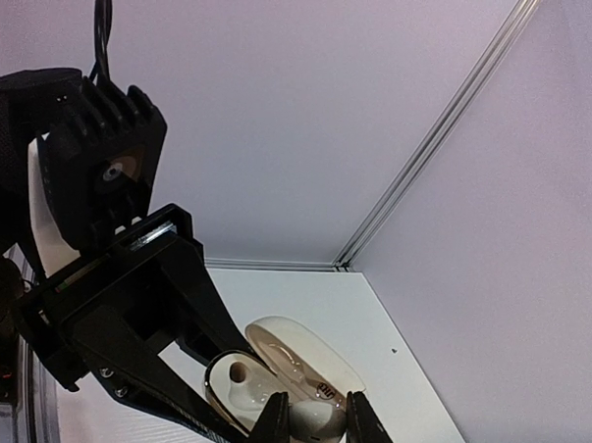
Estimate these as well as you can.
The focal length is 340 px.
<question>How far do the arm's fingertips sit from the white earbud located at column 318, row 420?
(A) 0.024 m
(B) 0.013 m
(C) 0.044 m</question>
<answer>(B) 0.013 m</answer>
